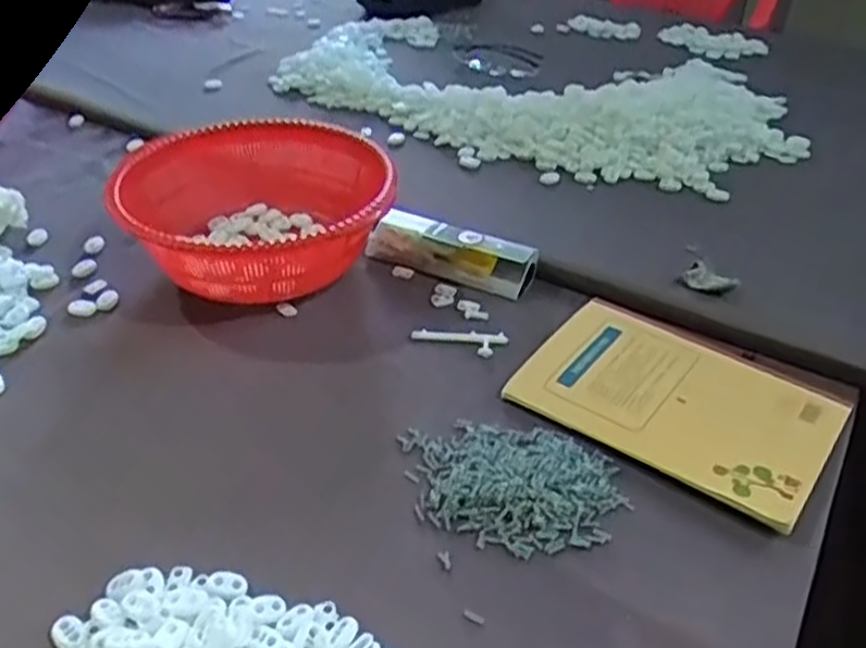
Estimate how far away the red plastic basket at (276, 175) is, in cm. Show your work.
Edge pixels: (104, 199), (395, 199)
Actual span: about 25.5 cm
Apparent span = 395 - 104 = 291 px
Focal length: about 780 px
Depth = focal length * actual span / apparent span = 780 * 25.5 / 291 = 68.4 cm
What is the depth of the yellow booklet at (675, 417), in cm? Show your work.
Edge pixels: (546, 340), (821, 473)
Actual span: about 21.9 cm
Apparent span = sqrt((821 - 546)^2 + (473 - 340)^2) = 305 px
Depth = focal length * actual span / apparent span = 780 * 21.9 / 305 = 56.0 cm
